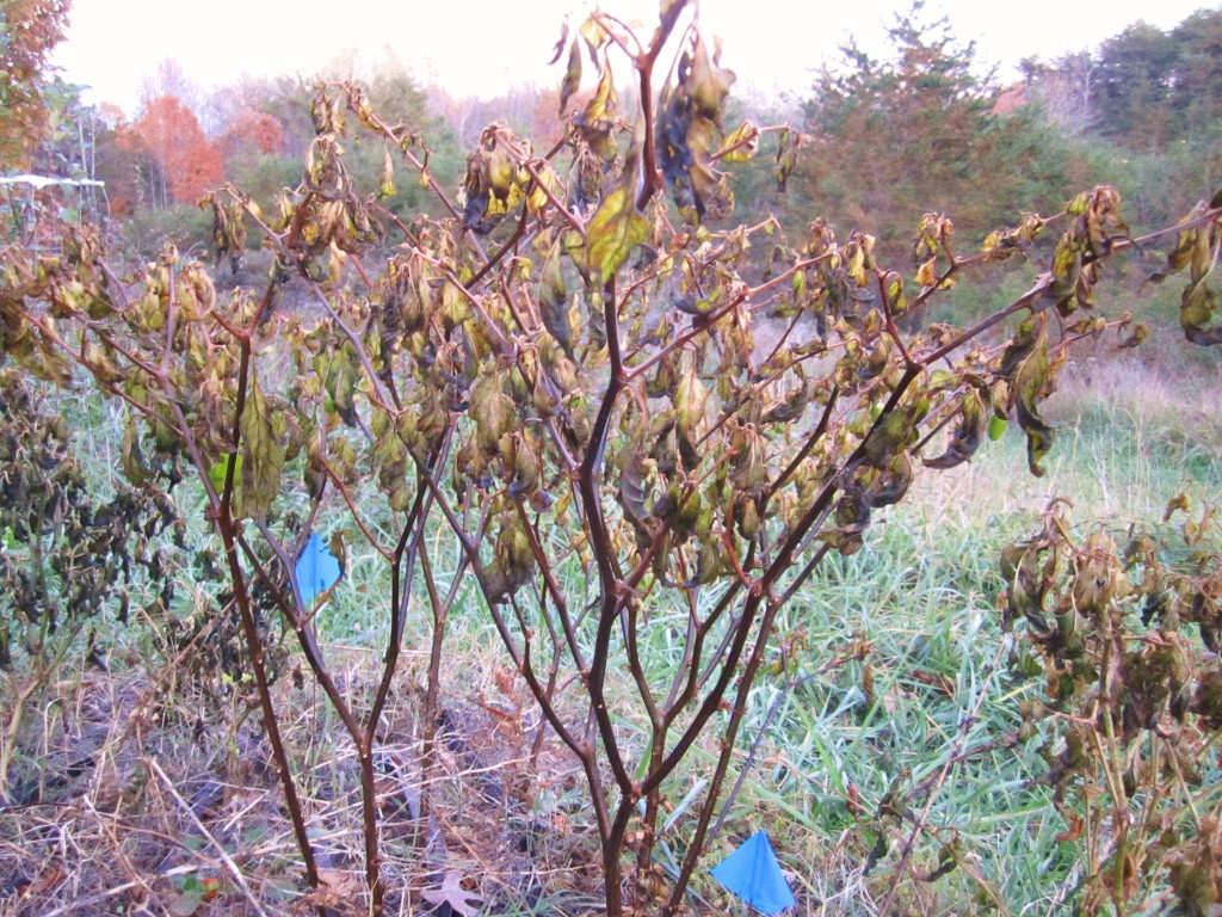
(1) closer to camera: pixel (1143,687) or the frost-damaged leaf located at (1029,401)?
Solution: the frost-damaged leaf located at (1029,401)
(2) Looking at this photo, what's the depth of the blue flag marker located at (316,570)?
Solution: ~150.7 cm
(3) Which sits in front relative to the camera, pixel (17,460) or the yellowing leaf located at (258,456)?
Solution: the yellowing leaf located at (258,456)
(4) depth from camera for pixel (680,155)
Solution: ~82.1 cm
